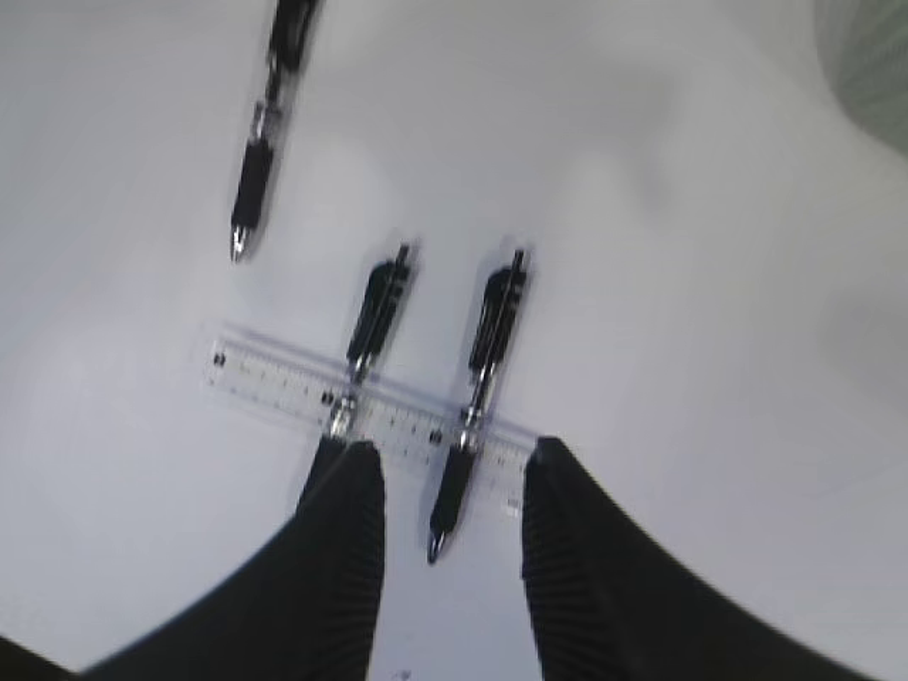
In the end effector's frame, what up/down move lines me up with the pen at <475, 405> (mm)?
You'd move 89 millimeters down.

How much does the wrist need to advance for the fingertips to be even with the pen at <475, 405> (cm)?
Looks like 16 centimeters.

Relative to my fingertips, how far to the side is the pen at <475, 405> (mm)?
That's 14 millimeters right.

